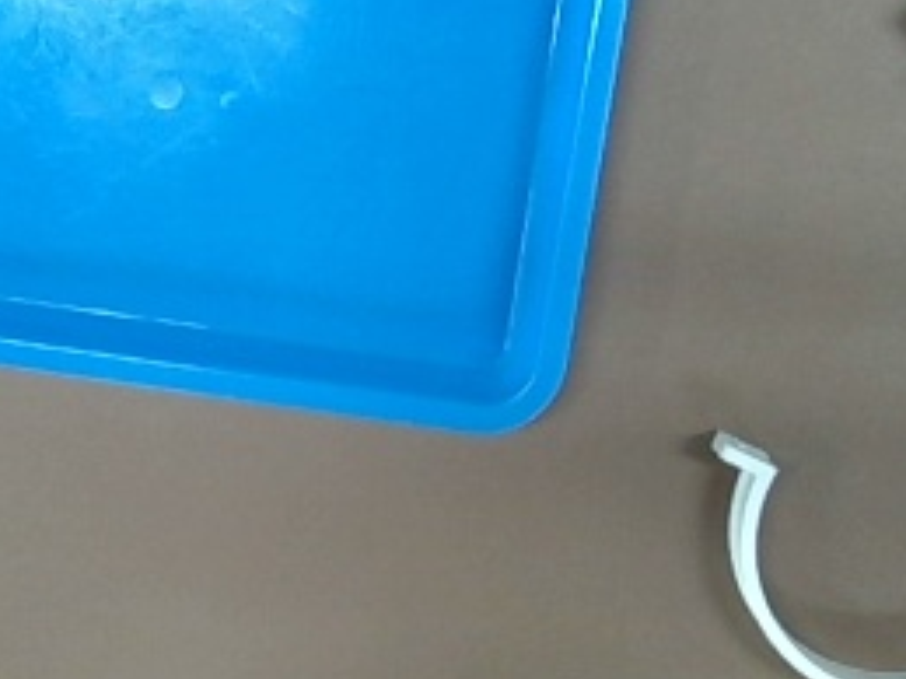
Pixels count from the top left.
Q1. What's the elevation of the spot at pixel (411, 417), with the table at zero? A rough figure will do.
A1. About 25 mm

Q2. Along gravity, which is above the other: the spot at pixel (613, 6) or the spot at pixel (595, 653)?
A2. The spot at pixel (613, 6)

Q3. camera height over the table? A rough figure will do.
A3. About 622 mm

